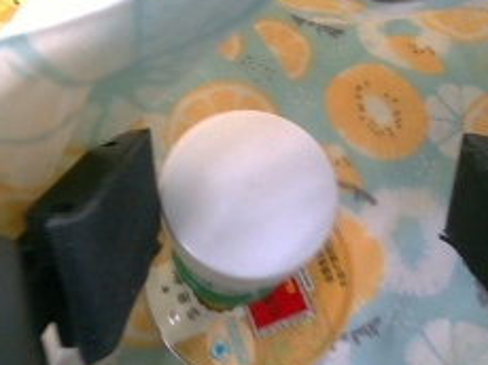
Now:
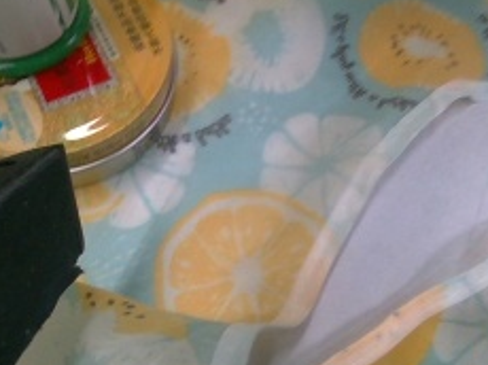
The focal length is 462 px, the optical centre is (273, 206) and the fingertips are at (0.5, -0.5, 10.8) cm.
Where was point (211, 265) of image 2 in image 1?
out of view
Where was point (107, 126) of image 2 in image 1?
[305, 354]
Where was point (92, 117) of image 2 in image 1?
[293, 346]
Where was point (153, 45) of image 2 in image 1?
[340, 277]
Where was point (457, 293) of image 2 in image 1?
out of view
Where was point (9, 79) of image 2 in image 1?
[227, 305]
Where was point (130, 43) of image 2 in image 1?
[322, 274]
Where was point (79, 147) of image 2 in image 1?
out of view
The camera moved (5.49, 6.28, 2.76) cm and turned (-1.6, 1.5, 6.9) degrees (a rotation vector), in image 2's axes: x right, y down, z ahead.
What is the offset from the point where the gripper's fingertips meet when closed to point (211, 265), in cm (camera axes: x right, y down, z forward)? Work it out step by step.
In image 1: out of view, so can't triangulate
Depth ~ 13.5 cm
Right of the camera = (x - centre x) * depth / focal length = (211 - 273) * 13.5 / 462 = -1.8 cm
Down from the camera = (y - centre y) * depth / focal length = (265 - 206) * 13.5 / 462 = 1.7 cm
Offset = (right, down, depth) - fingertips = (-1.8, 1.7, 13.5) - (0.5, -0.5, 10.8) = (-2.3, 2.2, 2.7) cm
Would the fingertips close on that exact spot? no
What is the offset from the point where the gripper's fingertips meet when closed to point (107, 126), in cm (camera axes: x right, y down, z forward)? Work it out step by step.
In image 1: (305, 354)
Lens distortion: small
Corrected for the turn = (305, 354) rotated by (1.6, -1.5, -6.9) degrees = (309, 336)
Parallax in y = 336 - 126 = 210 px
Pixels from centre = 336 - 206 = 130 px
Depth = (focal length * move down - pixels from centre * move ahead) / parallax = (462 * 6.28 - 130 * 2.76) / 210 = (2901.36 - 358.8) / 210 = 2542.56 / 210 = 12.1 cm
Right of the camera = (x - centre x) * depth / focal length = (107 - 273) * 12.1 / 462 = -4.3 cm
Down from the camera = (y - centre y) * depth / focal length = (126 - 206) * 12.1 / 462 = -2.1 cm
Offset = (right, down, depth) - fingertips = (-4.3, -2.1, 12.1) - (0.5, -0.5, 10.8) = (-4.8, -1.6, 1.3) cm
Would the fingertips close on that exact spot? no
